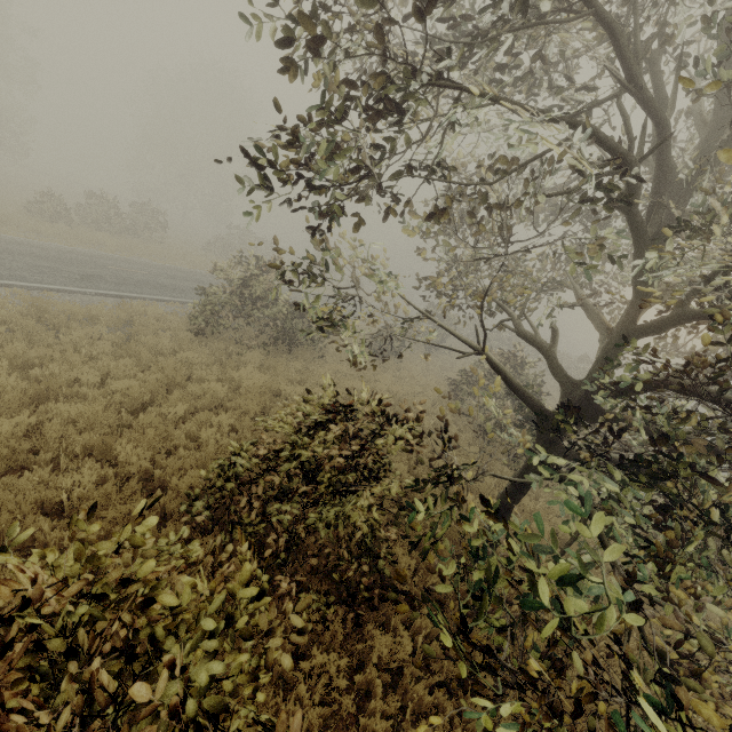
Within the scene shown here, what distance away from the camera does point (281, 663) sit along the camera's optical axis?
71.4 inches

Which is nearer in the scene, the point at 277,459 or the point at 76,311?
the point at 277,459

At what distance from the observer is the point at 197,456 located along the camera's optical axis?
22.0ft

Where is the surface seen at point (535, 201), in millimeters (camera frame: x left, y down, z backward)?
(-1994, -1927, -4297)

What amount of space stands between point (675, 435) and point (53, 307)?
14.5 meters

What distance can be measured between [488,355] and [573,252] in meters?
2.08

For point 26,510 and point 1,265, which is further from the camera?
point 1,265

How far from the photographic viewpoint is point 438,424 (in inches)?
505

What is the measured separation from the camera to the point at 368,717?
166 inches

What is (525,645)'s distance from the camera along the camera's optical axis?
3545 millimetres

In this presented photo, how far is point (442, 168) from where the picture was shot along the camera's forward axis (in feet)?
14.0

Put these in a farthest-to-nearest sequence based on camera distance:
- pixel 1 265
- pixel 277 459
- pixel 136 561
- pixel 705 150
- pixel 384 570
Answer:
pixel 1 265 → pixel 705 150 → pixel 277 459 → pixel 384 570 → pixel 136 561

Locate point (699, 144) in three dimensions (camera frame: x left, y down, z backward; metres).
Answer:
(-5.10, -3.38, -5.60)

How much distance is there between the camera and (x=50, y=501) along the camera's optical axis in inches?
203

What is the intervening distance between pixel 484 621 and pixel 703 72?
19.1 feet

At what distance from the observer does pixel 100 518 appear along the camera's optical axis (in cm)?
513

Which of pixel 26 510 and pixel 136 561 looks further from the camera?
pixel 26 510

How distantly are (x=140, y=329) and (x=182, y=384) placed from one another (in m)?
3.10

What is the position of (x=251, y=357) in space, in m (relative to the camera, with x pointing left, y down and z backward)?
(3.75, -0.28, -11.95)

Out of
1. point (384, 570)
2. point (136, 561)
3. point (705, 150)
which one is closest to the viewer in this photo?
point (136, 561)

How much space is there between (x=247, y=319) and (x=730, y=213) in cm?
1270

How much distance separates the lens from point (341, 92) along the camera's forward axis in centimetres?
338
